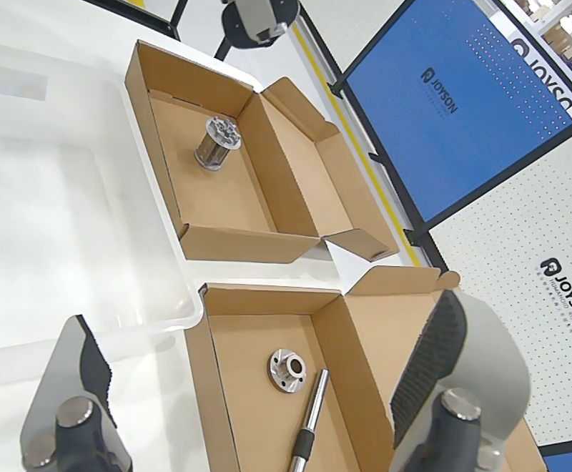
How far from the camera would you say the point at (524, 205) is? about 194.2 cm
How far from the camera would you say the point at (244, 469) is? about 31.1 cm
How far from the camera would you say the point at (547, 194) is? about 187.3 cm
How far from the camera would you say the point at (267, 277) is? about 50.8 cm
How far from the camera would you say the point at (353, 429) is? about 39.5 cm
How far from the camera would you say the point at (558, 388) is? about 162.6 cm
